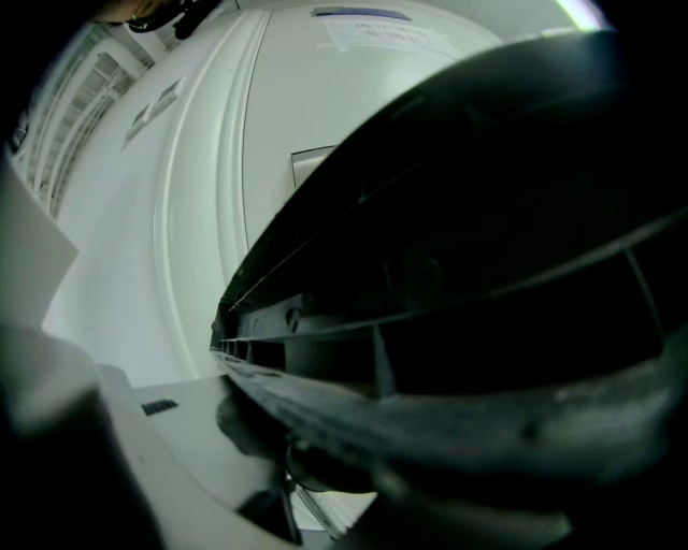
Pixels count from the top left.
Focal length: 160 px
Q: Depth estimate for the spot at [268, 185], please. Reply in plain English.
A: Close to 14.6 centimetres.
Q: What depth does the camera see the spot at [323, 139] at? Reply in plain English.
A: Approximately 14.3 centimetres.
Q: What's the as-the-crow-flies distance from the spot at [256, 213] to the spot at [323, 139]? Reply in plain English.
A: Best guess: 10.6 centimetres.
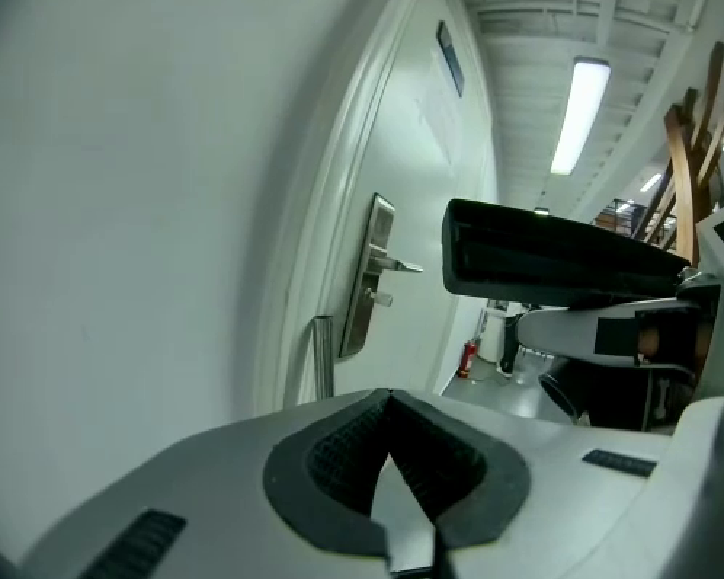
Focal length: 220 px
Q: Depth estimate for the spot at [563, 185], please. Reply in plain English.
A: Close to 178.9 centimetres.
Q: What depth does the camera see the spot at [524, 202] at? Reply in plain English.
A: Approximately 259.6 centimetres.
Q: What's the as-the-crow-flies distance from the spot at [563, 185] to the spot at [202, 154]? Reply in plain English.
A: Best guess: 315.4 centimetres.
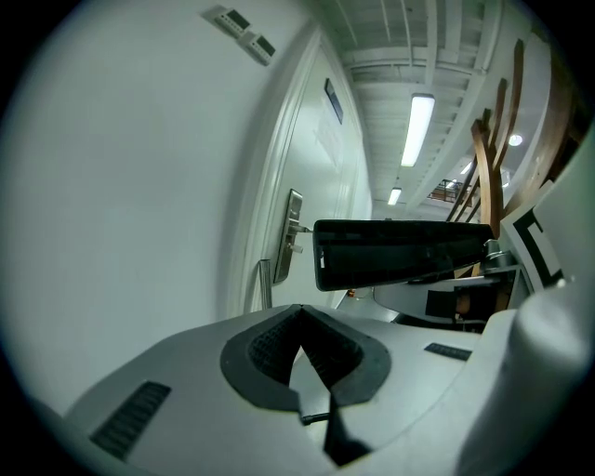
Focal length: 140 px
Q: Depth estimate for the spot at [277, 298], please. Reply in plain English.
A: Close to 51.4 centimetres.
Q: What depth does the camera see the spot at [271, 269] at? Reply in plain English.
A: Approximately 44.5 centimetres.
Q: What's the as-the-crow-flies distance from the spot at [404, 240] to the spot at [340, 242]? Reply in plain English.
A: Best guess: 5.7 centimetres.
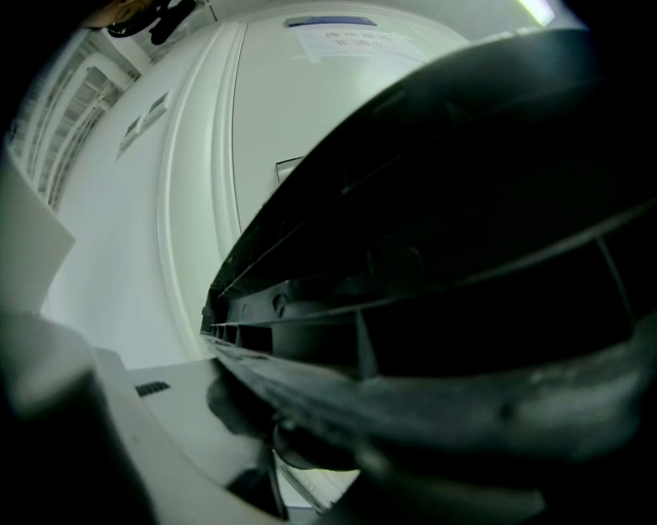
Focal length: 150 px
Q: Depth estimate for the spot at [229, 214], please. Reply in plain English.
A: Close to 16.7 centimetres.
Q: What depth does the camera see the spot at [208, 280] at? Reply in plain English.
A: Approximately 15.7 centimetres.
Q: What's the as-the-crow-flies distance from the spot at [295, 158] to the spot at [195, 257]? Reply in plain English.
A: Best guess: 17.1 centimetres.
